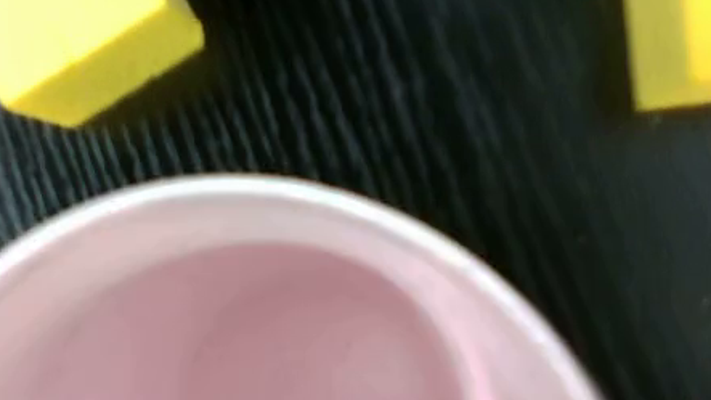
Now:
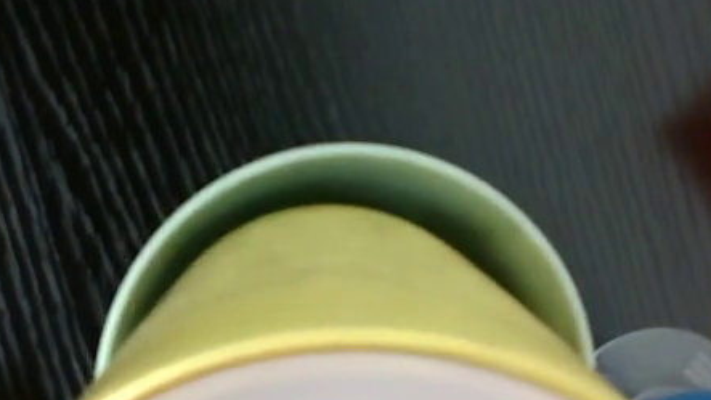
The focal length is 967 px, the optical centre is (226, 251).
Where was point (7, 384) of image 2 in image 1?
out of view
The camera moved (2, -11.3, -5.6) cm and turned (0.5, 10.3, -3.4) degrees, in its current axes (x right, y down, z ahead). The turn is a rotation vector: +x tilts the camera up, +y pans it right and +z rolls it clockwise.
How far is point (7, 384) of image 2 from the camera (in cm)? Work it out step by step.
In image 1: out of view, so can't triangulate
Depth: about 28.1 cm
